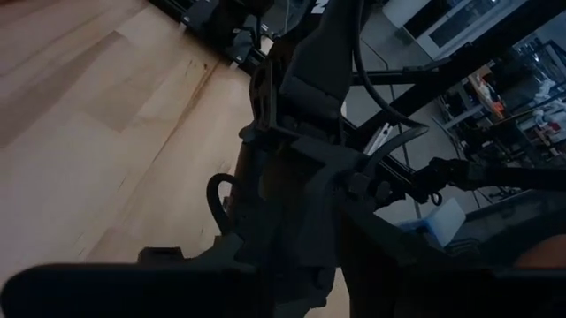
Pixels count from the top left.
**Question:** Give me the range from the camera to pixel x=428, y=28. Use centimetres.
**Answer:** Maybe 502.1 centimetres.

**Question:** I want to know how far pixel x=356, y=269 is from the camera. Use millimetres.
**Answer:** I'd say 81 millimetres.

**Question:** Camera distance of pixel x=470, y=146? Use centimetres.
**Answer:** It's roughly 413.4 centimetres from the lens.

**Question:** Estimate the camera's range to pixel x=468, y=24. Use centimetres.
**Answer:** Estimated at 481.1 centimetres.

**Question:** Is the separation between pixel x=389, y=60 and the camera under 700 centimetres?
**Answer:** Yes.

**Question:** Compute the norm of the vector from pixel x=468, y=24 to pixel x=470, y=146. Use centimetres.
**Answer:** It's about 225.8 centimetres.

